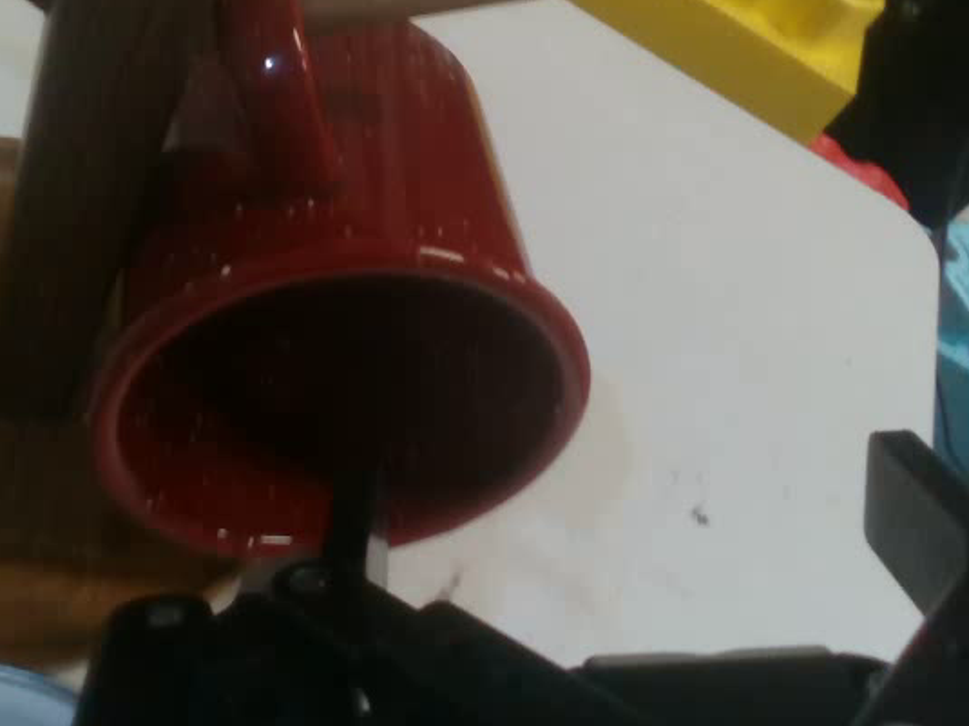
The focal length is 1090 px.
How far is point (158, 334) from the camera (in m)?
0.18
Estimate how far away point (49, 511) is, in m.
0.25
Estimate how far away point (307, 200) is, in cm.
19.0
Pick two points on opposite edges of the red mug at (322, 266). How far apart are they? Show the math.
Actual span ≈ 8.5 cm
Edge pixels: (152, 212), (583, 350)
Apparent span = √((583 - 152)² + (350 - 212)²) = 453 px
